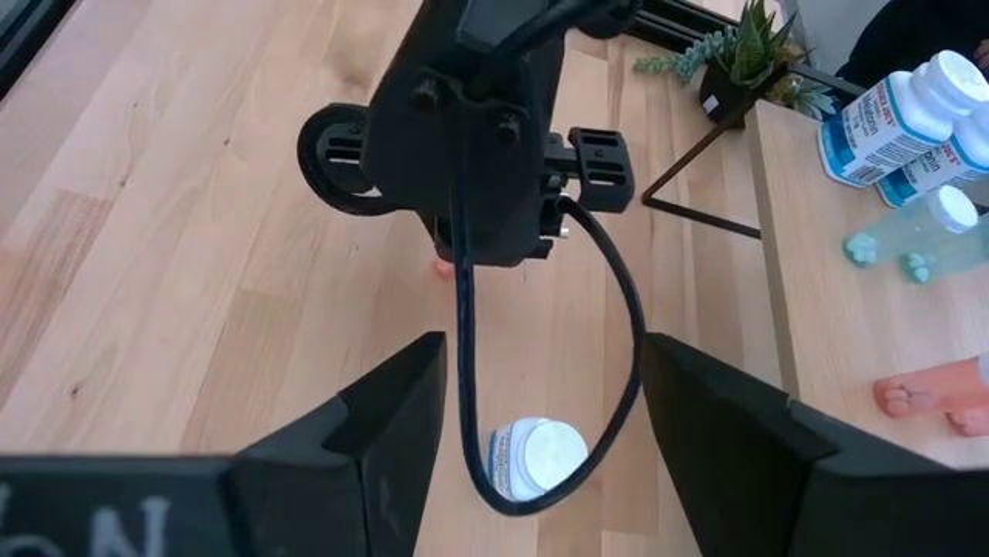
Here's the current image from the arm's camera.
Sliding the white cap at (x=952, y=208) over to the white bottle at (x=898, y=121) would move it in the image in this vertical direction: up.
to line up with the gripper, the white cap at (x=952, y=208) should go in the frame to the left.
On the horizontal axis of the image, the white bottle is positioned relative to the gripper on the right.
